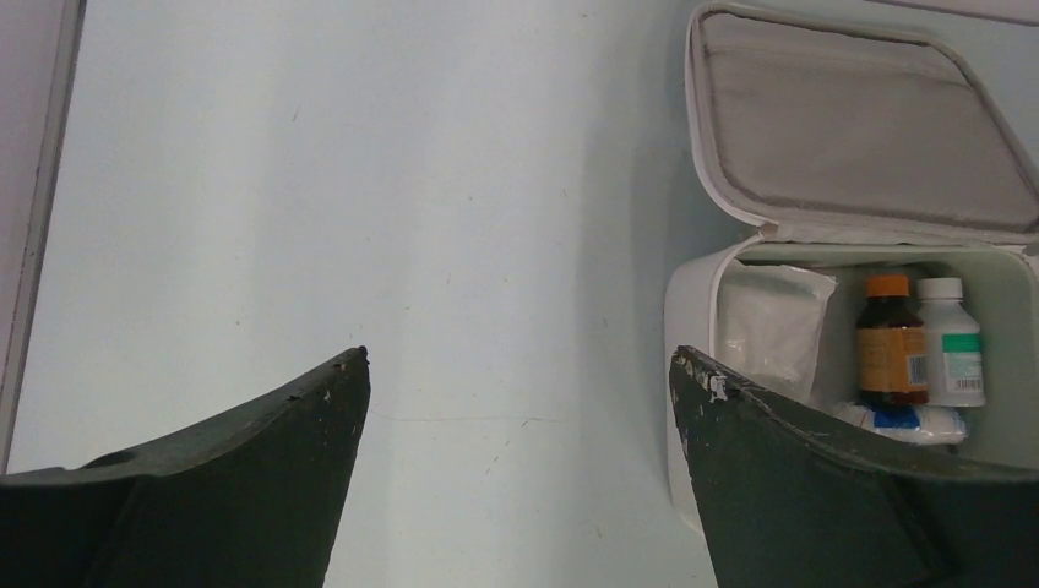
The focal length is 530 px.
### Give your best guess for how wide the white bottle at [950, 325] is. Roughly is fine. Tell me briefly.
The white bottle at [950, 325]: about 38 mm.

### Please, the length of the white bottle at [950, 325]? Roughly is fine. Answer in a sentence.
I'd say 98 mm.

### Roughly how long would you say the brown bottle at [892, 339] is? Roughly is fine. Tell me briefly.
About 99 mm, I think.

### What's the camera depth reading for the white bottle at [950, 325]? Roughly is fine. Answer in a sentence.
It's about 403 mm away.

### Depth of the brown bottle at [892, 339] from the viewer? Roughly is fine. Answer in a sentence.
That's 397 mm.

